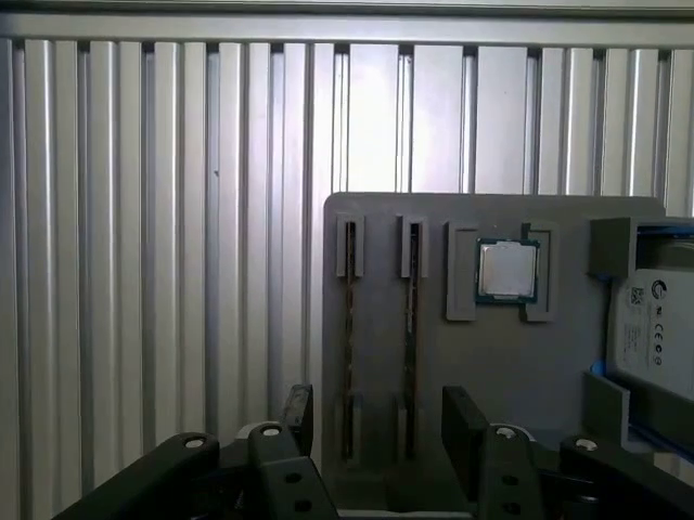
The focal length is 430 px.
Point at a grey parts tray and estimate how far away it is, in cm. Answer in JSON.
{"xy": [518, 356], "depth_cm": 25.8}
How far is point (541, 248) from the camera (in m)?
0.25
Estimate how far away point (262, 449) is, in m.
0.09
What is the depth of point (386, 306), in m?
0.26
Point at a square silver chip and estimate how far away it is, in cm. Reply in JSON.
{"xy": [506, 276], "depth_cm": 24.5}
